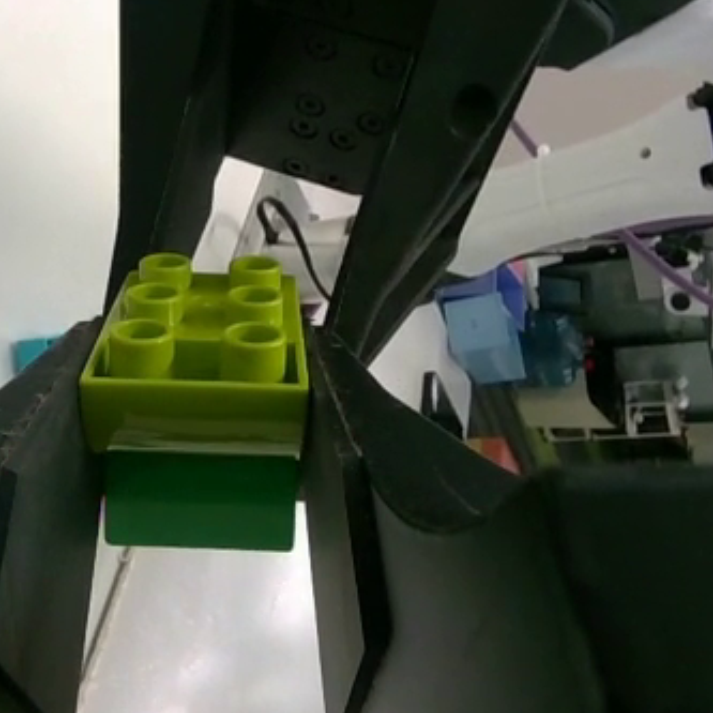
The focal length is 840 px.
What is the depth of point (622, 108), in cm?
83.7
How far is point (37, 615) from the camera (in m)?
0.09
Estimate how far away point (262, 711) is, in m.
0.59
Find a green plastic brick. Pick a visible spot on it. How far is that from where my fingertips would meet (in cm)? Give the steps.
Where the fingertips would meet: at (201, 341), depth ~ 14.9 cm
Green plastic brick: at (200, 497), depth ~ 12.6 cm
Forward = object depth - fingertip depth = 12.6 - 14.9 = -2.3 cm
Right of the fingertips ~ 0.1 cm
Down from the fingertips ~ 2.1 cm
Distance = sqrt(forward**2 + right**2 + down**2) = sqrt((-2.3)**2 + 0.1**2 + 2.1**2) = 3.1 cm
